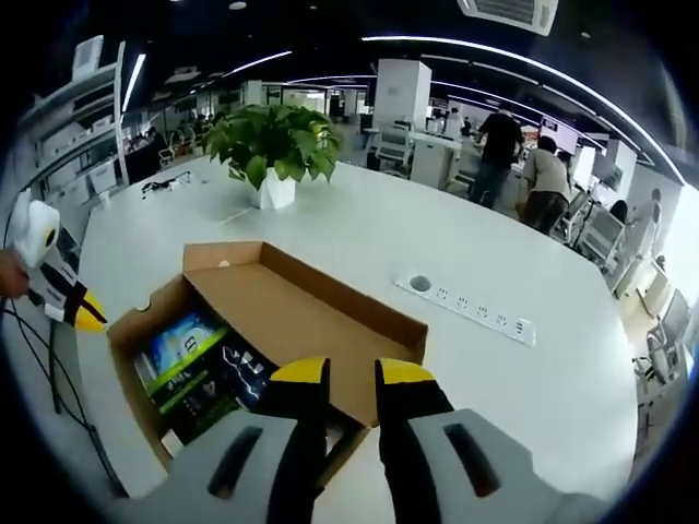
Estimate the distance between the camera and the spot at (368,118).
476 cm
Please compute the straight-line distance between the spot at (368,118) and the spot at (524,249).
535 cm
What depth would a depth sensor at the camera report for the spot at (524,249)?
55 cm
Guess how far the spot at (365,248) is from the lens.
49 cm
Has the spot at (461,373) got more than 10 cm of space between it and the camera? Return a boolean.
true
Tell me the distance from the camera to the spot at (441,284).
41 cm
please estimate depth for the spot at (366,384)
19 cm
